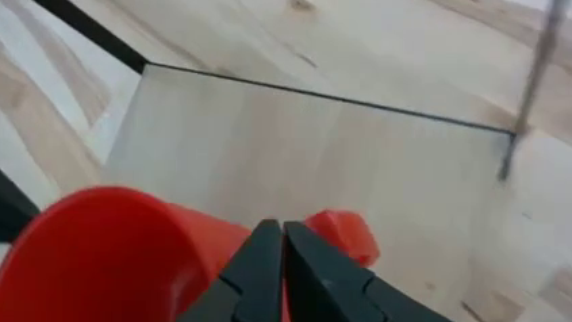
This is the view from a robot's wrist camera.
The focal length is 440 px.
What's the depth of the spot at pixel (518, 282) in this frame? approx. 0.203 m
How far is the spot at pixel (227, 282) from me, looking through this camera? approx. 0.071 m
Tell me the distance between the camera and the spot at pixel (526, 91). approx. 0.224 m
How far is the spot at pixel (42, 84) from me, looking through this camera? approx. 0.368 m
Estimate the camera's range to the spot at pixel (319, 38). approx. 0.276 m
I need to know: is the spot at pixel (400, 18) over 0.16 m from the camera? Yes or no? yes
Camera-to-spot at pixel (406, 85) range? approx. 0.247 m
